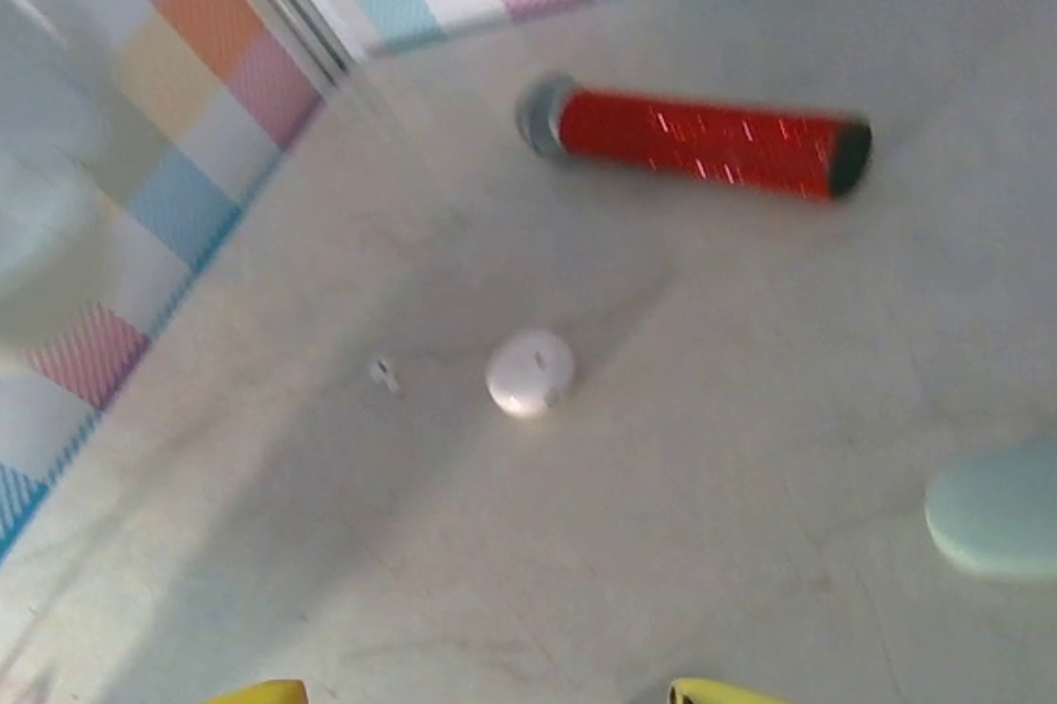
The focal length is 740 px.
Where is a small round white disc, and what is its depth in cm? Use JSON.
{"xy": [531, 369], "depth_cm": 38.8}
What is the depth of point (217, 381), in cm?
60.0
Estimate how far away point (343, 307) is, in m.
0.556
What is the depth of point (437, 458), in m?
0.421
